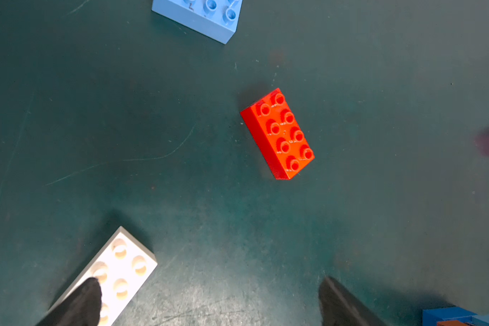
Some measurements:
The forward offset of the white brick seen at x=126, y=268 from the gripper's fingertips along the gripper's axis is 40 millimeters.
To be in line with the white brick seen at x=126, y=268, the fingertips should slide 51 millimeters to the left.
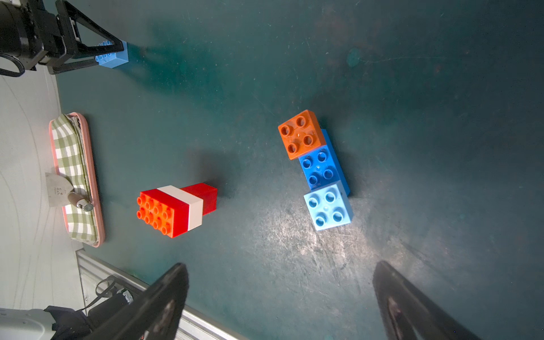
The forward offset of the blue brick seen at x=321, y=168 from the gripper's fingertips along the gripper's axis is 102 millimeters.
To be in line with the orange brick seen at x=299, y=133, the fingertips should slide 22 millimeters to the right.
